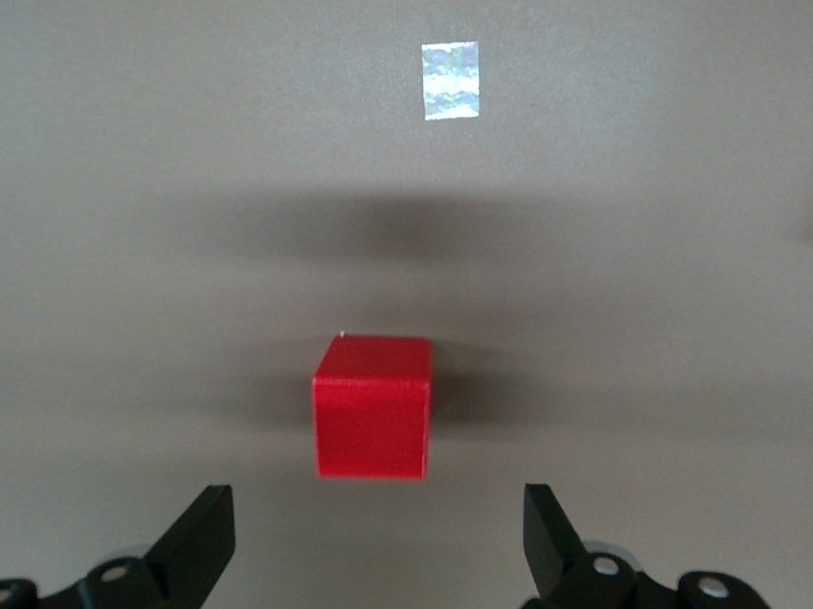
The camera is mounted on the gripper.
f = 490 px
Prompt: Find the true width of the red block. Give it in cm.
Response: 4.8

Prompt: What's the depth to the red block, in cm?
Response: 20.2

